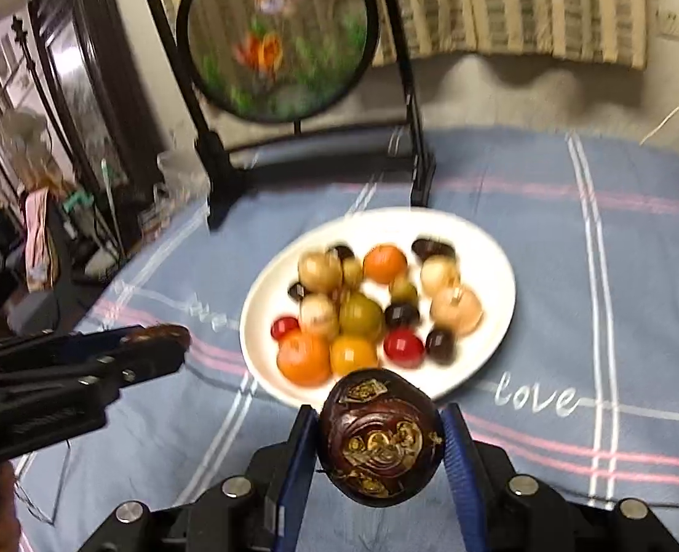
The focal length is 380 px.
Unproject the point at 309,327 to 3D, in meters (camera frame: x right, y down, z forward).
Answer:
(-0.026, 0.044, 0.321)

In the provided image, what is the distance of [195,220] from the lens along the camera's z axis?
643 millimetres

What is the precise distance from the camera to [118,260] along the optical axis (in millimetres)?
1930

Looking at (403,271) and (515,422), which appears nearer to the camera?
(515,422)

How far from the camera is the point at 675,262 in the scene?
0.275 metres

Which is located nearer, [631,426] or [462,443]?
[462,443]

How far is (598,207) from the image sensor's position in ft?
1.206

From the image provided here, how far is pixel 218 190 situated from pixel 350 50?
1.053ft

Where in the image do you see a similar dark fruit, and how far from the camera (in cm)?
(377, 440), 10.0 cm

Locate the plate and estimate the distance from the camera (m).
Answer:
[498, 274], 0.321 m

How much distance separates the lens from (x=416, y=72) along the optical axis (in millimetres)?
1000

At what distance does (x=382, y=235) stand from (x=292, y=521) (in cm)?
37.4

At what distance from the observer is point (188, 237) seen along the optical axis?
1.967ft

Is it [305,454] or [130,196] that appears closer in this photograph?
[305,454]

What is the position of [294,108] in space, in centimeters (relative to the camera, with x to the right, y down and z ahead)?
(-6.9, -24.2, 50.4)

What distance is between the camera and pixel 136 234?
5.469 feet

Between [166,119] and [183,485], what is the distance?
1671 mm

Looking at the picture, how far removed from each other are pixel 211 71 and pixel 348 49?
0.214m

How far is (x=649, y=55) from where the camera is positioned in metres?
0.617
